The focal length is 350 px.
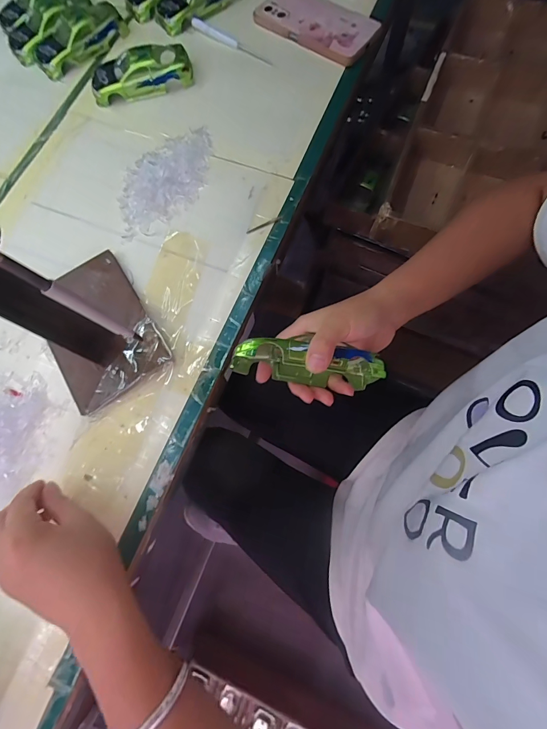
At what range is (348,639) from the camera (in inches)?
15.81

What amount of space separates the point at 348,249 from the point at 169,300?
307 millimetres

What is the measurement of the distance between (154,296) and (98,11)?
404mm

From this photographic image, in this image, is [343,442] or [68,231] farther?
[343,442]

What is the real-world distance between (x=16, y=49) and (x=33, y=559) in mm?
611

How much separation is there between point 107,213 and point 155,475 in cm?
29.4

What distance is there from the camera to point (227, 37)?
43.3 cm

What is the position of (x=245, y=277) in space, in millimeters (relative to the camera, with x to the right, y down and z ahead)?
(-31, -94, 365)

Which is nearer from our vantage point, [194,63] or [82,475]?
[82,475]

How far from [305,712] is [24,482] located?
912 millimetres

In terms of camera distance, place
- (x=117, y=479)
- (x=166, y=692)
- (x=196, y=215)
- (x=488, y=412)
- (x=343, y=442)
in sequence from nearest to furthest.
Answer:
(x=166, y=692)
(x=488, y=412)
(x=117, y=479)
(x=196, y=215)
(x=343, y=442)

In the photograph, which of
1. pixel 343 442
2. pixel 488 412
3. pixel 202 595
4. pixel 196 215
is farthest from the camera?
pixel 202 595

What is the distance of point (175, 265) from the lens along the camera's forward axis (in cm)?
37.1

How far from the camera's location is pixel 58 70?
1.411 ft

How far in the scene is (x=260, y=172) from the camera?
0.39 meters

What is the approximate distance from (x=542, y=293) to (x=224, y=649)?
104.8cm

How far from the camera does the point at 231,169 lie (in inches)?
15.61

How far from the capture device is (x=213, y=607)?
989mm

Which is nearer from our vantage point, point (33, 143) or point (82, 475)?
point (82, 475)

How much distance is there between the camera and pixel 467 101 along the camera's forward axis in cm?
54.5

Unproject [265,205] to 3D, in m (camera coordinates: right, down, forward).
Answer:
(-0.011, -0.180, 0.384)

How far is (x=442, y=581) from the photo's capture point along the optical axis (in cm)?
22.1

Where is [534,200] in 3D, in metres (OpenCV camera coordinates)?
(0.238, -0.151, 0.318)
